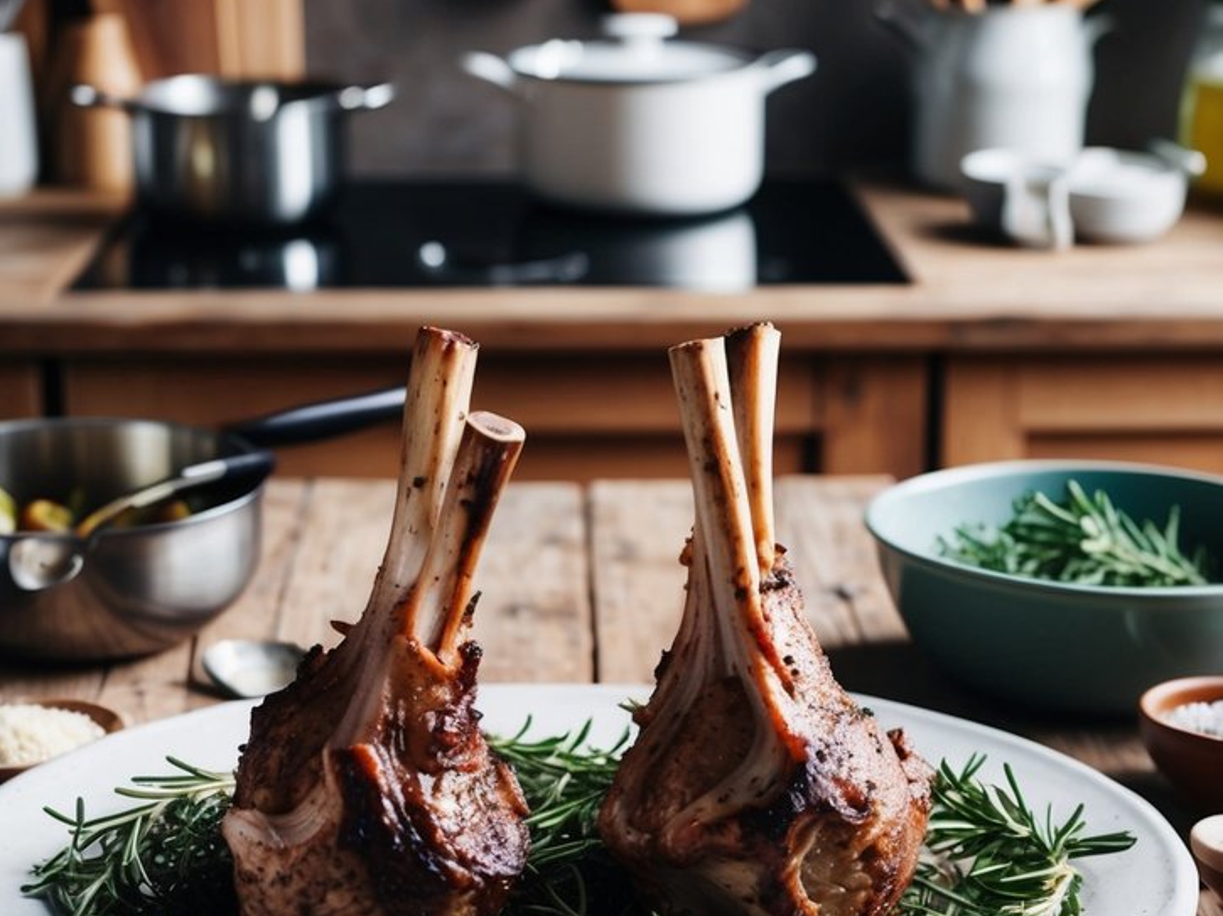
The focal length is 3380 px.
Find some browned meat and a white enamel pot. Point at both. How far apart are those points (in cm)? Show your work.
Browned meat: at (388, 727), depth ≈ 114.7 cm
White enamel pot: at (641, 115), depth ≈ 250.8 cm
Gap across the image ≈ 38.7 cm
Depth gap = 250.8 - 114.7 = 136.1 cm
Distance = sqrt(gap across the image^2 + depth gap^2) = sqrt(38.7^2 + 136.1^2) = 141.5 cm
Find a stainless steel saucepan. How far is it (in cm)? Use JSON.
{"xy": [117, 557], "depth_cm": 147.6}
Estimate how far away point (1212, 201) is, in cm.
266.8
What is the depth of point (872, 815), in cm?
115.3
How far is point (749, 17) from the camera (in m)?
2.821
